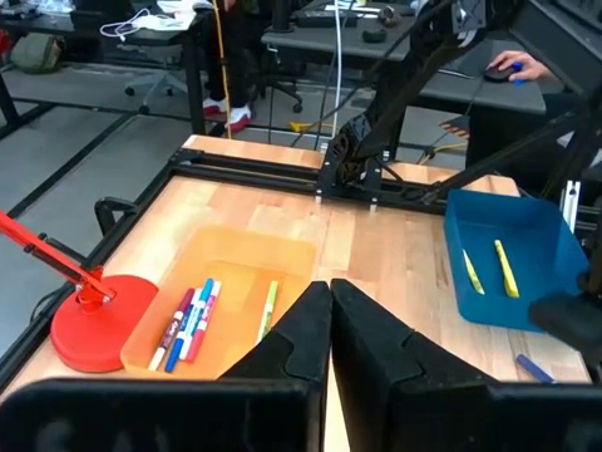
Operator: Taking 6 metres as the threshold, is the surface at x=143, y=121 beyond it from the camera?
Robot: No.
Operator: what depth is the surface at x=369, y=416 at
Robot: Roughly 0.07 metres.
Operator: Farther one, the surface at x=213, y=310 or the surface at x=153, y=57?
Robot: That would be the surface at x=153, y=57.
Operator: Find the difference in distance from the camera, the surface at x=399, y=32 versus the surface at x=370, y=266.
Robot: Close to 0.64 metres.
